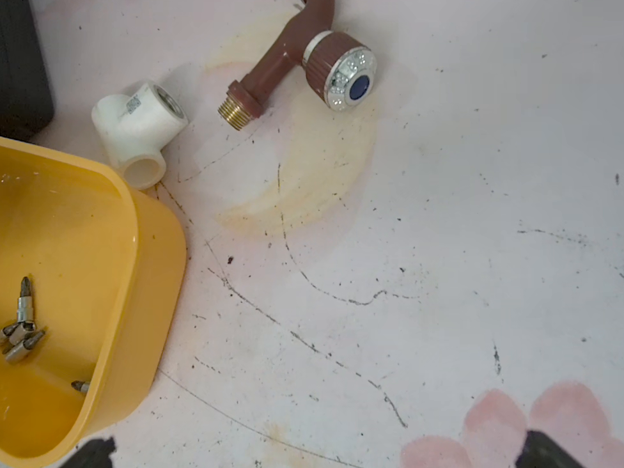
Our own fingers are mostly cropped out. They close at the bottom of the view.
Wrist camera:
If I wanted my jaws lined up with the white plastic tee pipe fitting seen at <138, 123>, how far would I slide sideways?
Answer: Probably 11.9 centimeters to the left.
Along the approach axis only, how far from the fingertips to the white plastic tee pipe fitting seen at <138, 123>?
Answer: Something like 22.1 centimeters.
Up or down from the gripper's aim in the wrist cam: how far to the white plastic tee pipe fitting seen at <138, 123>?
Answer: Jog 0.9 centimeters up.
